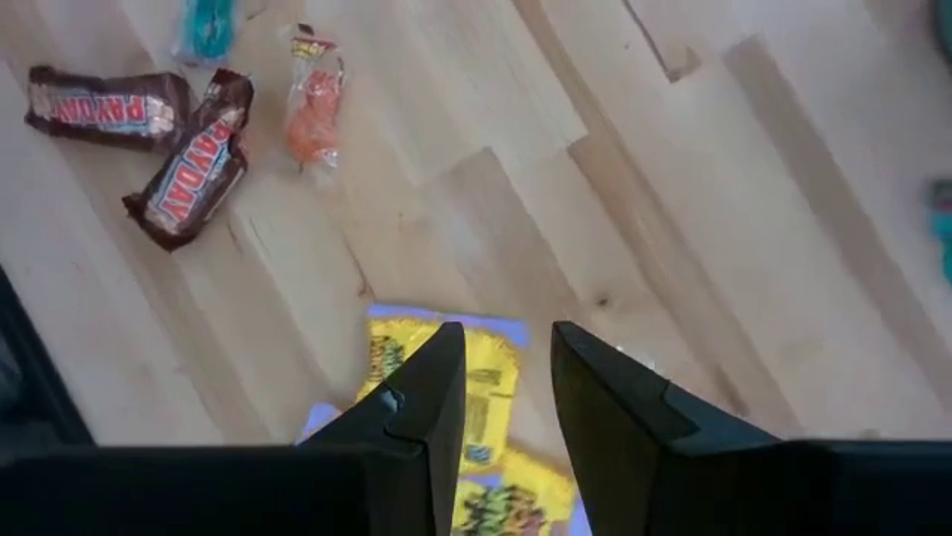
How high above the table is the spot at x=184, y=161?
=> 0.025 metres
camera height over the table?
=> 0.237 metres
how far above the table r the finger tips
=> 0.128 metres
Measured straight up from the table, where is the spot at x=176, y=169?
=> 0.025 metres
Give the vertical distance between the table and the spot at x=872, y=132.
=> 0.000 metres
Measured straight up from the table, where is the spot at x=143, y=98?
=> 0.018 metres
